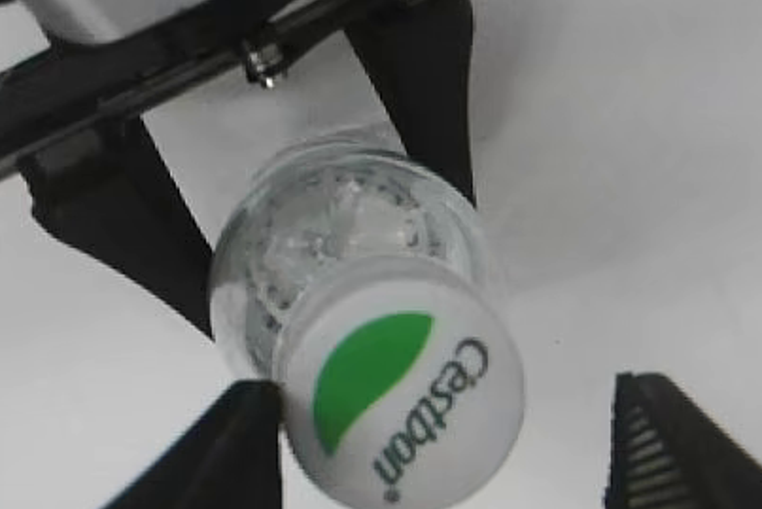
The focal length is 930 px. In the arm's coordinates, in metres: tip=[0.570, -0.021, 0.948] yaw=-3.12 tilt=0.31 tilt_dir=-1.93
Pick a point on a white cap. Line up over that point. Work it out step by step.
White cap: at (405, 402)
Going straight down, the gripper lands at: (453, 446)
Error right in the image ≈ -0.007 m
Error up in the image ≈ 0.008 m
Image right, in the arm's axes = (cos(yaw), sin(yaw)) = (cos(-3.12), sin(-3.12)) = (-1.000, -0.022)
Image up, in the arm's axes = (-sin(yaw), cos(yaw)) = (0.022, -1.000)
Move = error right · image right + error up · image up = -0.007 · (-1.000, -0.022) + 0.008 · (0.022, -1.000) = (0.007, -0.008) m
New position = tip + move = (0.570, -0.021) + (0.007, -0.008) = (0.577, -0.029) m
Distance to move = √(0.007² + (-0.008)²) = 0.011 m
Lined up before moving (within 0.02 m)? 0.011 < 0.02, so yes
